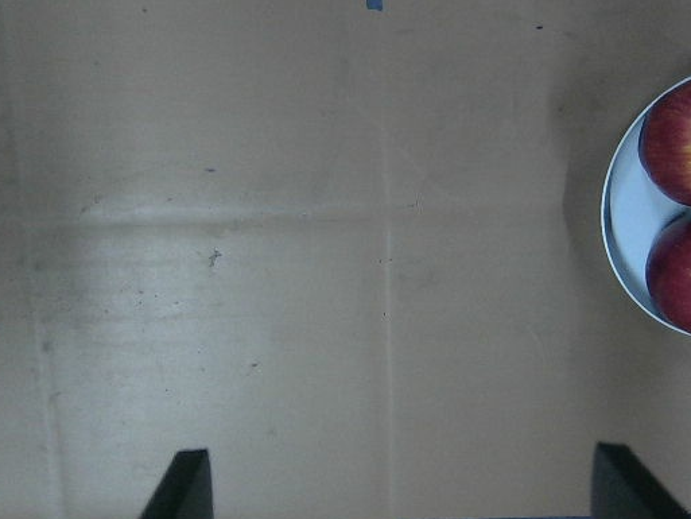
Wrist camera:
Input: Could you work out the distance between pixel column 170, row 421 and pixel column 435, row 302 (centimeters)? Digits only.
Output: 20.9
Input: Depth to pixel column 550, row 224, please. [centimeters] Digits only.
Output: 42.3
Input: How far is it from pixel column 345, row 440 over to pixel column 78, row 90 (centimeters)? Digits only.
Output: 30.3
